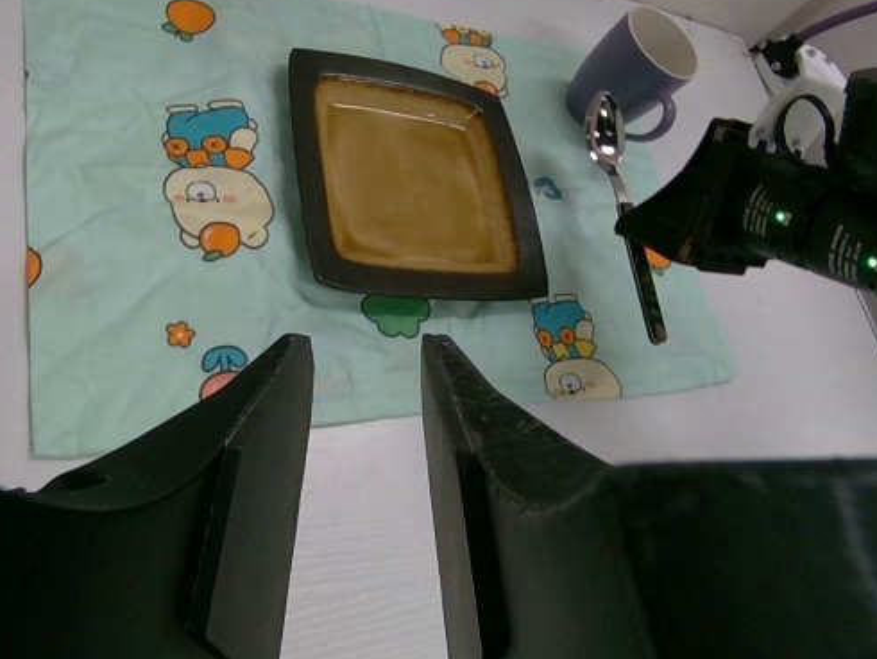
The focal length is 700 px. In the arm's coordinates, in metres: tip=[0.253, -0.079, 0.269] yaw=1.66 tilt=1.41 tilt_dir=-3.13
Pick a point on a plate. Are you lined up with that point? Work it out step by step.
Plate: at (410, 171)
Where the gripper would land if lowered vertically: (156, 528)
Offset right in the image ≈ 0.149 m
Offset up in the image ≈ 0.269 m
Image right, in the arm's axes = (cos(yaw), sin(yaw)) = (cos(1.66), sin(1.66)) = (-0.089, 0.996)
Image up, in the arm's axes = (-sin(yaw), cos(yaw)) = (-0.996, -0.089)
Move = offset right · image right + offset up · image up = 0.149 · (-0.089, 0.996) + 0.269 · (-0.996, -0.089) = (-0.281, 0.124) m
Goal = tip + move = (0.253, -0.079) + (-0.281, 0.124) = (-0.028, 0.045) m
Distance to move = √((-0.281)² + 0.124²) = 0.307 m
Lined up (within 0.02 m)? 0.307 ≥ 0.02, so no
